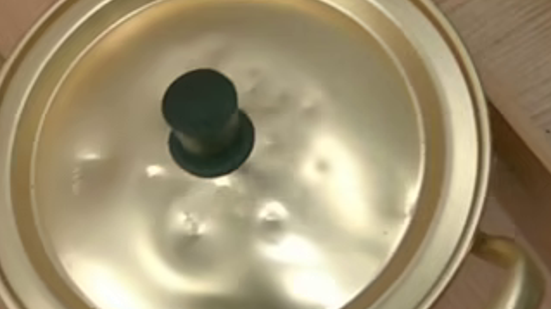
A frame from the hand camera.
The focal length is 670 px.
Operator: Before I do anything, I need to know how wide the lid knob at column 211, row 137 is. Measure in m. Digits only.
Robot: 0.023
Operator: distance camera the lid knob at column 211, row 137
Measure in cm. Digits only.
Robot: 19.8
